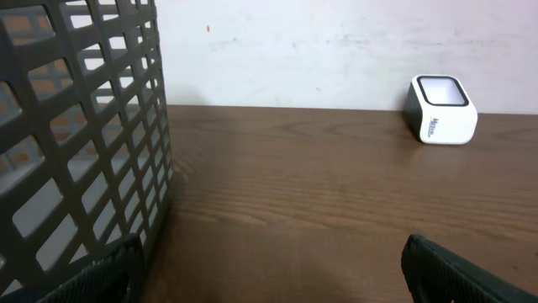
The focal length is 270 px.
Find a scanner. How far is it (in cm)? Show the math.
Location: (442, 109)
Opposite edges: (403, 108), (477, 111)
Size in the image = sqrt((477 - 403)^2 + (111 - 108)^2) = 74 px
Actual size ≈ 13.0 cm
Depth = focal length * actual size / size in the image = 270 * 13.0 / 74 = 47.4 cm
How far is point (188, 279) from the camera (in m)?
0.27
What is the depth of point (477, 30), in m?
0.50
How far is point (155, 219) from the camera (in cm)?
28.9
